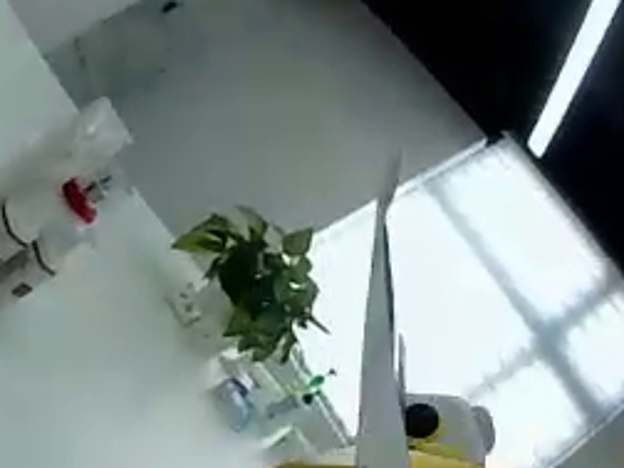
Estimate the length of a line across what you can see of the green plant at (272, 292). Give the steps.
True span ≈ 33.7 cm
Edge pixels: (231, 218), (299, 339)
Span in the image = √((299 − 231)² + (339 − 218)²) = 139 px
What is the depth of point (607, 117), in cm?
266.0
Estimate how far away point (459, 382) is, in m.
2.542
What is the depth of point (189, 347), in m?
1.045
